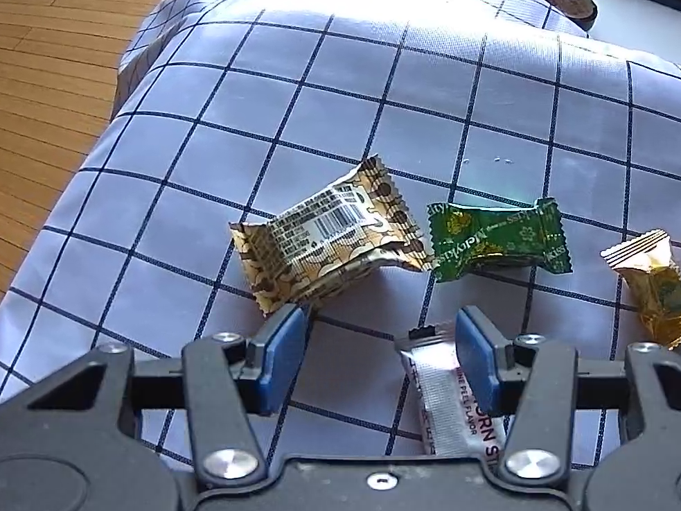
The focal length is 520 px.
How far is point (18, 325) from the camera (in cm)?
18.8
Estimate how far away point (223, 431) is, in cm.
6.7
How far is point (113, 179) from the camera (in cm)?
22.1
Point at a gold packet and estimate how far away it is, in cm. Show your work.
Pixel: (357, 227)
Opposite edges: (248, 285), (407, 209)
Apparent size = √((407 − 248)² + (285 − 209)²) = 176 px
Actual size ≈ 7.0 cm
Depth = focal length × actual size ÷ apparent size = 520 × 7.0 ÷ 176 = 20.7 cm
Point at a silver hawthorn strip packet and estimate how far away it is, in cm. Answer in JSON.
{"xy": [454, 424], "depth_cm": 16.9}
